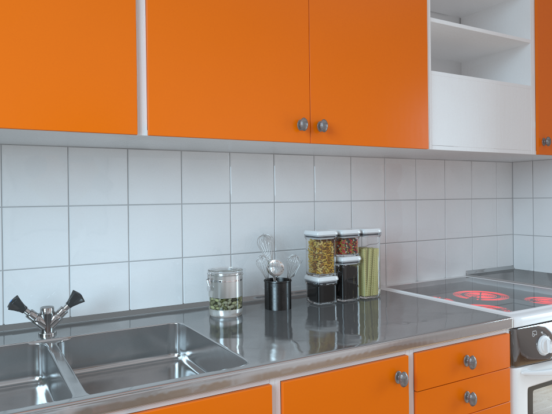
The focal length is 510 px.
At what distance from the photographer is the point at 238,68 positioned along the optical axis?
4.84ft

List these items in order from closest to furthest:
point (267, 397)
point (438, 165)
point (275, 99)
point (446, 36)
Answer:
point (267, 397), point (275, 99), point (446, 36), point (438, 165)

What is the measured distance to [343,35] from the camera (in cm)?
167

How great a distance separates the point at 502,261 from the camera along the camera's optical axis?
2.66 meters

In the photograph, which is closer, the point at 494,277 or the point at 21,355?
the point at 21,355

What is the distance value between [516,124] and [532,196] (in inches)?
23.9

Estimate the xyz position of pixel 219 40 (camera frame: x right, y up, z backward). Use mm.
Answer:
(-159, 470, -1442)

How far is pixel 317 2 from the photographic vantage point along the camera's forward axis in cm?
162

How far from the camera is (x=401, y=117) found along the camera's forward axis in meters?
1.81

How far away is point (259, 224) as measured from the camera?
1926mm

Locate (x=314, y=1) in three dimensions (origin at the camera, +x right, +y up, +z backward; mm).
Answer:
(121, 645, -1610)

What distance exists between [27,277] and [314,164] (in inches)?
44.0

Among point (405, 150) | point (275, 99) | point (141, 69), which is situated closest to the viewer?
point (141, 69)

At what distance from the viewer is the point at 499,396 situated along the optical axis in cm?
160

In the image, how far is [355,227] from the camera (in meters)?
2.00

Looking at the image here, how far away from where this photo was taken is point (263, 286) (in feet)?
6.36

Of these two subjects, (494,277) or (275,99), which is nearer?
(275,99)

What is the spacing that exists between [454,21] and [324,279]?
4.87ft

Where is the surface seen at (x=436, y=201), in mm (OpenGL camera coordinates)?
(742, 24, -2413)

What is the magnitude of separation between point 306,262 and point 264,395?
2.49 feet

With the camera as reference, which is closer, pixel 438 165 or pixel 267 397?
pixel 267 397

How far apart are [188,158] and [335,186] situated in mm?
644

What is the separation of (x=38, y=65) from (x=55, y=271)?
653 mm
